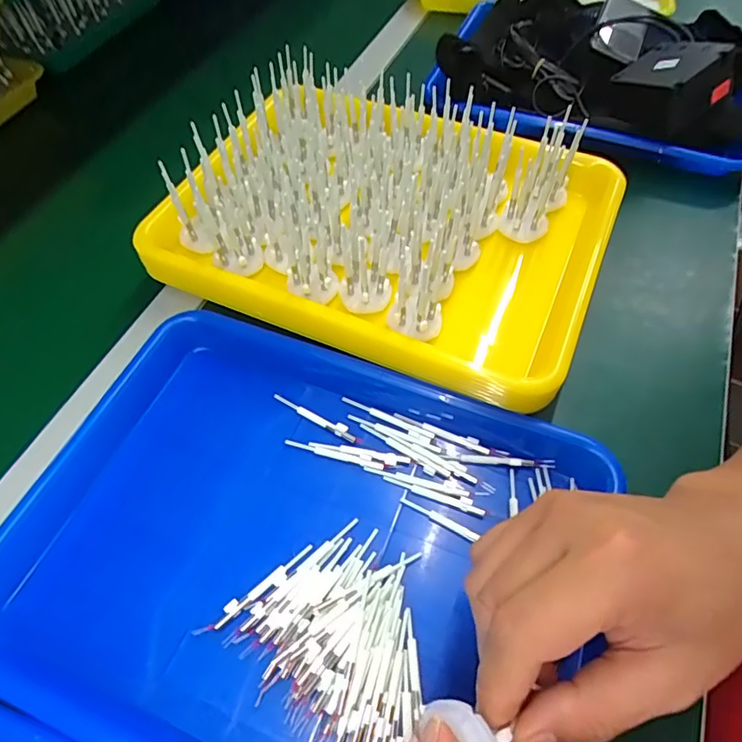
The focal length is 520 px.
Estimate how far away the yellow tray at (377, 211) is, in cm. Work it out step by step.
Endpoints: (160, 164), (586, 313)
Real span ~ 35.2 cm
Apparent span = sqrt((586 - 160)**2 + (313 - 164)**2) = 451 px
Depth = focal length * real span / apparent span = 520 * 35.2 / 451 = 40.6 cm
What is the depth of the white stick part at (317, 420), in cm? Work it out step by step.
Endpoints: (273, 397), (358, 439)
Real span ~ 6.6 cm
Apparent span = sqrt((358 - 273)**2 + (439 - 397)**2) = 95 px
Depth = focal length * real span / apparent span = 520 * 6.6 / 95 = 36.1 cm
